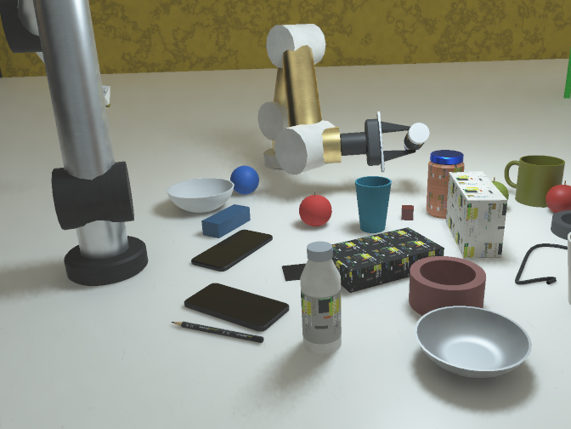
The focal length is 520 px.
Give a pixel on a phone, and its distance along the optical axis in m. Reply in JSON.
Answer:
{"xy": [231, 250], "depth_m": 0.908}

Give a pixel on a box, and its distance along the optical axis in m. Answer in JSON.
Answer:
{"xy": [476, 214], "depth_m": 0.820}

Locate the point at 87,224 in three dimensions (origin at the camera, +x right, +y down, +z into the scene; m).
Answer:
(-0.302, 0.015, 0.818)

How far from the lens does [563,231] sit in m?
0.90

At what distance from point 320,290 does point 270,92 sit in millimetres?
2397

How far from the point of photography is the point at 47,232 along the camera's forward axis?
105.3cm

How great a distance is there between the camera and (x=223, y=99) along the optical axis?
268.5cm

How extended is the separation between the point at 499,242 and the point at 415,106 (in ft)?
5.03

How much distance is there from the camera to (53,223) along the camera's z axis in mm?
1101

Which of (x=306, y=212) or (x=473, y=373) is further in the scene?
(x=306, y=212)

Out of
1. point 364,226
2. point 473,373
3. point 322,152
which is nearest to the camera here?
point 473,373

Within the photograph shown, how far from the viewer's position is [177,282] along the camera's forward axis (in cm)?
82.7

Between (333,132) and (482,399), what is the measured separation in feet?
2.28

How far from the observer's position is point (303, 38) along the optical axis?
49.62 inches

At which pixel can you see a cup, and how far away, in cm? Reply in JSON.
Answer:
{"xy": [373, 203], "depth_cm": 93.9}

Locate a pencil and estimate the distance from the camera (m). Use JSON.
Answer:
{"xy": [220, 331], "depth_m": 0.678}

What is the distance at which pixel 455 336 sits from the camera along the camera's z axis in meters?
0.64

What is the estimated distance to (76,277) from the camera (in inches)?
32.66

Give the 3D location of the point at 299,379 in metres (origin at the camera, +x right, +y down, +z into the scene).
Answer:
(0.016, 0.186, 0.589)

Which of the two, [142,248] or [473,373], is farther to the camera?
[142,248]

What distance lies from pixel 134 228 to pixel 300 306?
0.46 meters
